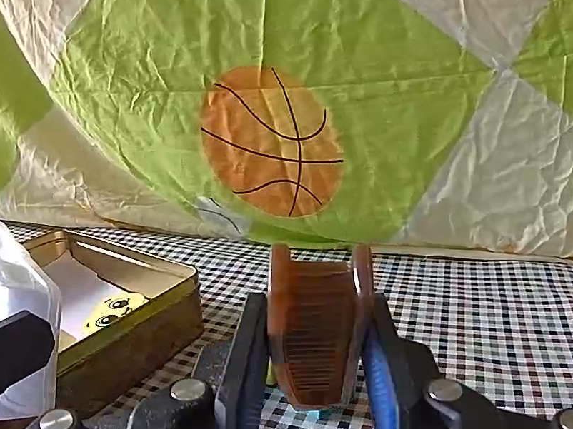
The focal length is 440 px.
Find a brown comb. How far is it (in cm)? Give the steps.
Location: (320, 305)
Endpoints: (267, 327), (365, 327)
Apparent span = 365 - 267 = 98 px
Real span ≈ 2.4 cm
Depth = focal length · real span / apparent span = 440 · 2.4 / 98 = 10.8 cm
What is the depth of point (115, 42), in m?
0.456
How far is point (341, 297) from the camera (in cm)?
10.7
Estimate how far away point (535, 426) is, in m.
0.067
